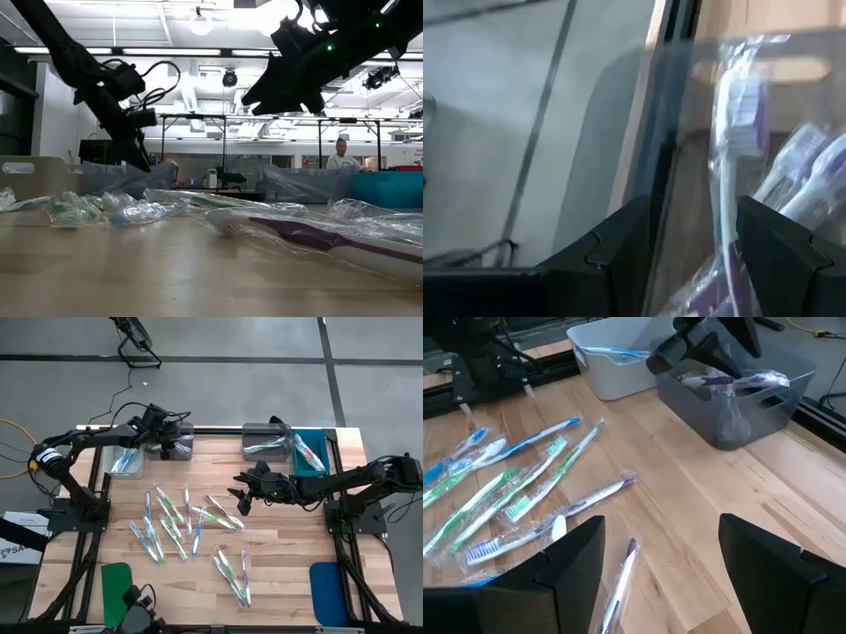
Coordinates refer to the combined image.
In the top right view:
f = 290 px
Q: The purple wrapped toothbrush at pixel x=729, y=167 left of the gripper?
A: no
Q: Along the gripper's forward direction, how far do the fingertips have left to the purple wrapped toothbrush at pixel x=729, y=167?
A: 0.3 in
